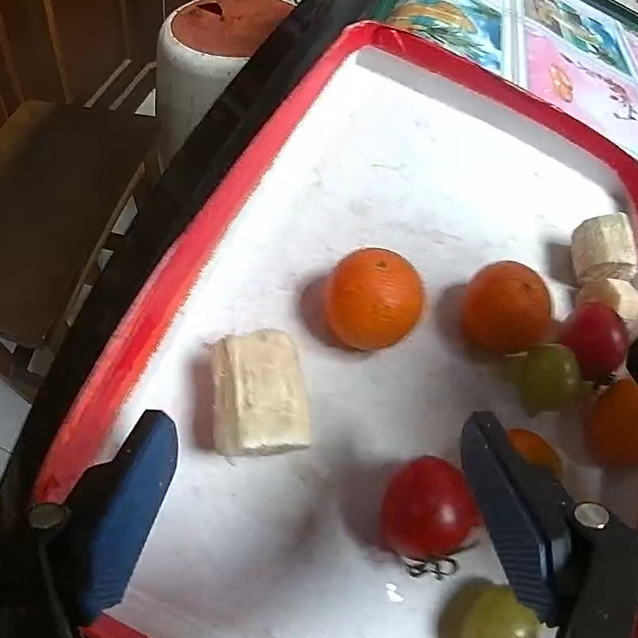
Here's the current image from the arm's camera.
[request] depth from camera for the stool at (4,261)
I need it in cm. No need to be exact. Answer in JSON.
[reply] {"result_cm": 48}
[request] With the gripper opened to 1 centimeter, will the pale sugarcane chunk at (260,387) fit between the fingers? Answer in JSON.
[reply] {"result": false}
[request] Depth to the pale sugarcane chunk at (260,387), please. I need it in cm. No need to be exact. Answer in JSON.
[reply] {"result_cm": 13}
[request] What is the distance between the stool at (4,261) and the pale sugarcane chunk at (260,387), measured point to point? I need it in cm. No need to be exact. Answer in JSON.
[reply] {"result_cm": 50}
